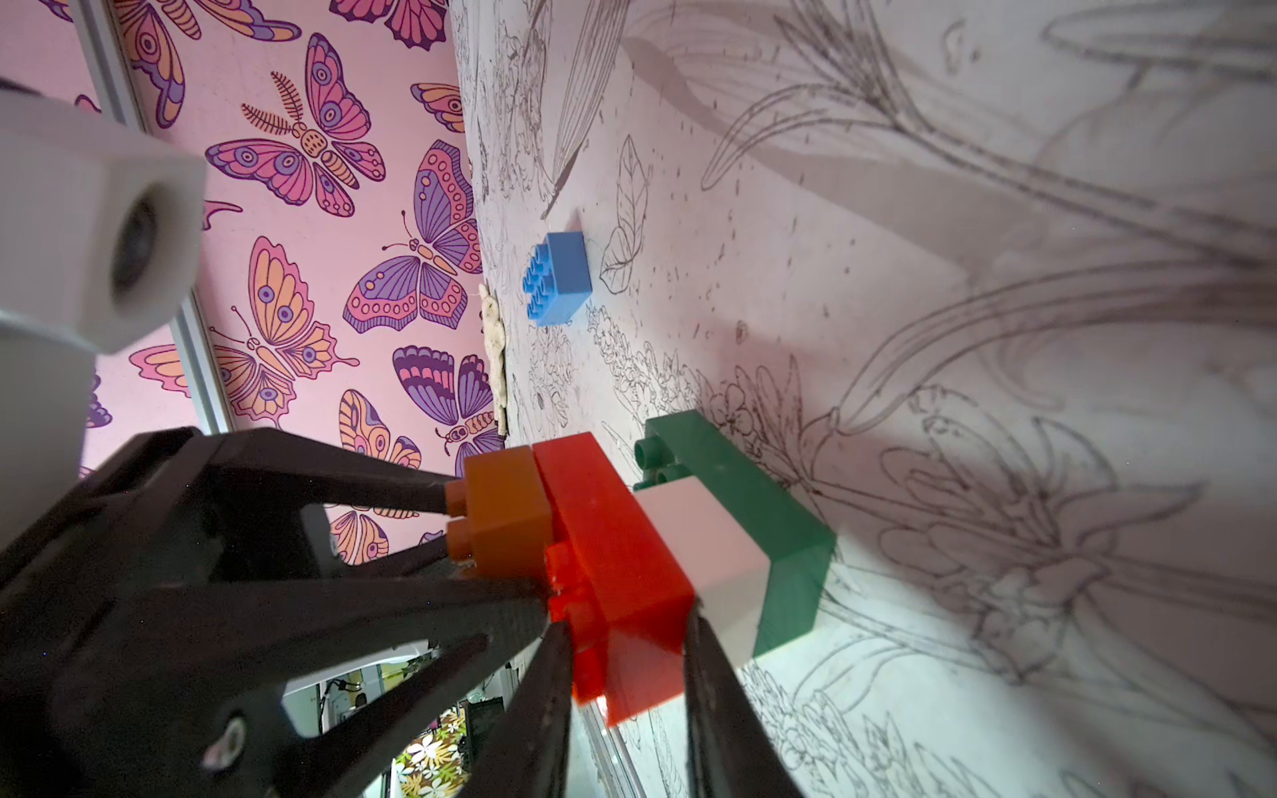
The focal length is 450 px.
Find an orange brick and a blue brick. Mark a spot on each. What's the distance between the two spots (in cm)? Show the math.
Orange brick: at (509, 516), depth ~ 10.8 cm
Blue brick: at (559, 274), depth ~ 23.0 cm
Offset across the image ~ 8.4 cm
Depth offset = 23.0 - 10.8 = 12.2 cm
Straight-line distance = sqrt(offset across the image**2 + depth offset**2) = sqrt(8.4**2 + 12.2**2) = 14.8 cm
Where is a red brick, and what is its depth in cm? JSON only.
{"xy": [610, 545], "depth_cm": 10.0}
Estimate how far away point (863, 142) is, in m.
0.084
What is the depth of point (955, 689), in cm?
8.4
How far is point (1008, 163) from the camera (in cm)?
6.4
